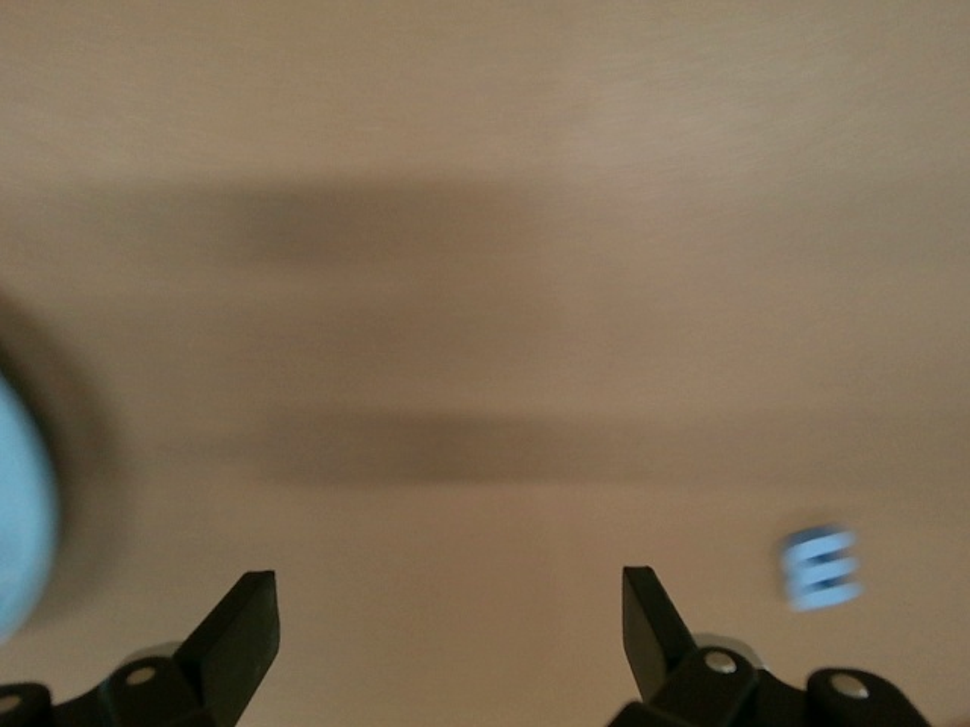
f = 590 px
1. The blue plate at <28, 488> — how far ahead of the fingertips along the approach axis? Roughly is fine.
Still 8 centimeters.
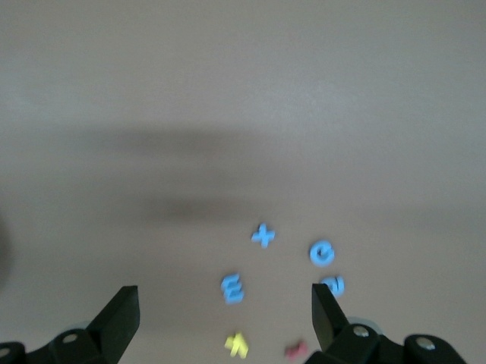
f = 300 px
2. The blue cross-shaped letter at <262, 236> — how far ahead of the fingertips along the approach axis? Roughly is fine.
Still 24 centimeters.
